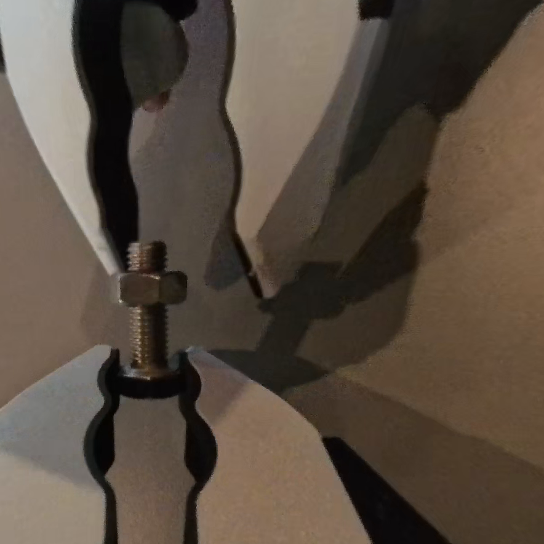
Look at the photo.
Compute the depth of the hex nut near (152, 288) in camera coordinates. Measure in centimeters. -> Roughly 11.0 cm from the viewpoint.
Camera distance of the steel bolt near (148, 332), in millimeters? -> Maybe 112 mm.
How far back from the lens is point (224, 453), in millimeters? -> Roughly 86 mm.
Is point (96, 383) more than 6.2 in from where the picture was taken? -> No.
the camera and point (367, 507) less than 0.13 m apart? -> Yes.
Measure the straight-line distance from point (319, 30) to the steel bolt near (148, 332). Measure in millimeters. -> Looks like 64 mm.
